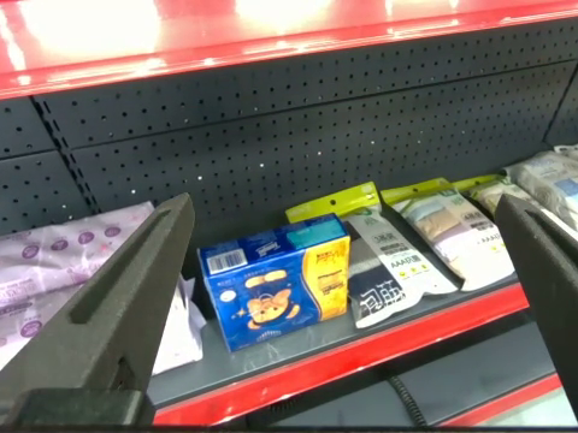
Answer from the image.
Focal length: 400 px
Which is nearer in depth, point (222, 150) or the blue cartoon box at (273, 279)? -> The blue cartoon box at (273, 279), I think.
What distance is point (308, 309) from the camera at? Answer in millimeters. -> Around 487 mm.
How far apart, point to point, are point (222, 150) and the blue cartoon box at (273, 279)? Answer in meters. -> approx 0.234 m
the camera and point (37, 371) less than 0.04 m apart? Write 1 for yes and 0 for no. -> 0
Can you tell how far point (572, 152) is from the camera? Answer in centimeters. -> Somewhere near 71.4 cm.
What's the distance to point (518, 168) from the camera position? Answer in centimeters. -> Approximately 68.5 cm.
